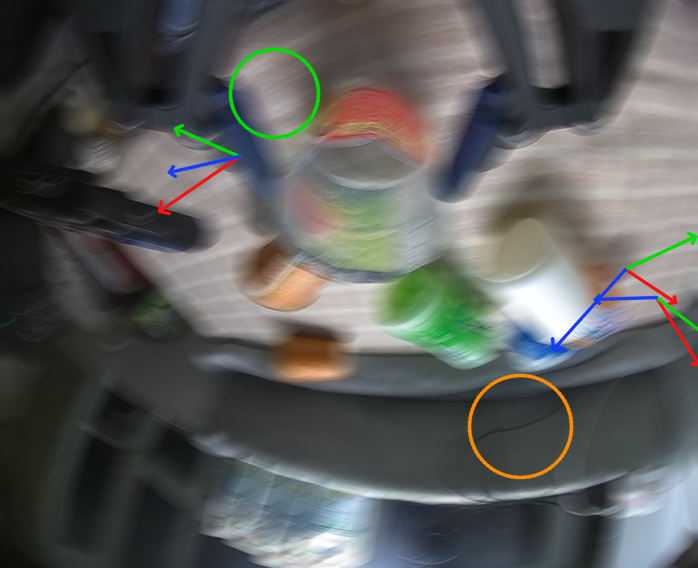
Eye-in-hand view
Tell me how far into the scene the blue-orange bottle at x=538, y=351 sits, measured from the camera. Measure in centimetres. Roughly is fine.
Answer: Roughly 22 centimetres.
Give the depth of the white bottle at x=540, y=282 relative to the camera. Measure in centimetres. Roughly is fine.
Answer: Roughly 15 centimetres.
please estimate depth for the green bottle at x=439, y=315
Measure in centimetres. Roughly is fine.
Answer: Roughly 22 centimetres.
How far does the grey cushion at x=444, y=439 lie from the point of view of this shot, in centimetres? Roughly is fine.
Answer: Roughly 31 centimetres.
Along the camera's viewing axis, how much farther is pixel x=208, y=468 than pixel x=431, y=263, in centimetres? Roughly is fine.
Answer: Roughly 84 centimetres.
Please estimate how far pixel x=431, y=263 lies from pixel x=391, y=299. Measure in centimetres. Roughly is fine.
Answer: Roughly 5 centimetres.
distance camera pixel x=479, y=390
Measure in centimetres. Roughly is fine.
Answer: Roughly 32 centimetres.
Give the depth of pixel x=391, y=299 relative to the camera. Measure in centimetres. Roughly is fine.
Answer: Roughly 25 centimetres.
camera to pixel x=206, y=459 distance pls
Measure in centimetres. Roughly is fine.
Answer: Roughly 115 centimetres.
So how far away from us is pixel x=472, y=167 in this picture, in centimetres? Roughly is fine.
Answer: Roughly 9 centimetres.
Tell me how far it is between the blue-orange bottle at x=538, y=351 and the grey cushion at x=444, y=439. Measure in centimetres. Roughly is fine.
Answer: Roughly 17 centimetres.
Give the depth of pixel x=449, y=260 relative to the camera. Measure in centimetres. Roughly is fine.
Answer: Roughly 24 centimetres.
